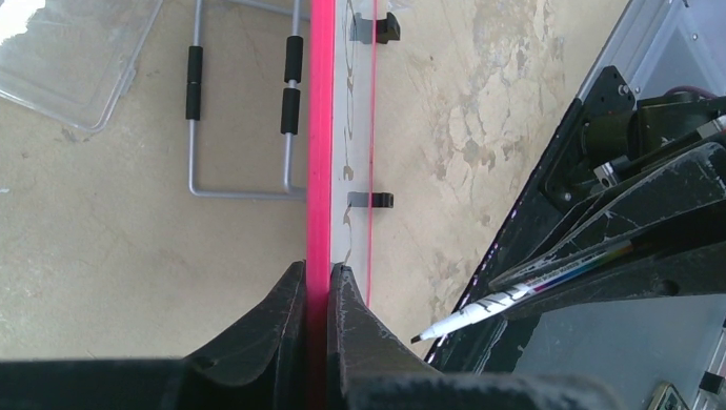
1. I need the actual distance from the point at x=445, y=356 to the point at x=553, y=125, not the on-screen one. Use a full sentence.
A straight line from the point at x=445, y=356 to the point at x=553, y=125 would be 29.6 centimeters long.
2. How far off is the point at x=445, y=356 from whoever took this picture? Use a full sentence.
From where the picture was taken, the point at x=445, y=356 is about 47.0 centimeters away.
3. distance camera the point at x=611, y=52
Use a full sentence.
Looking through the camera, the point at x=611, y=52 is about 58.7 centimeters away.
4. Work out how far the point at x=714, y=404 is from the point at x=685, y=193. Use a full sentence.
The distance of the point at x=714, y=404 from the point at x=685, y=193 is about 79.9 centimeters.
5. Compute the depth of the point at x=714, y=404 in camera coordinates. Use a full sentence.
Measured from the camera, the point at x=714, y=404 is 76.1 centimeters away.
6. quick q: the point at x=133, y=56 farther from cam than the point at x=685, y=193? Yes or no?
yes
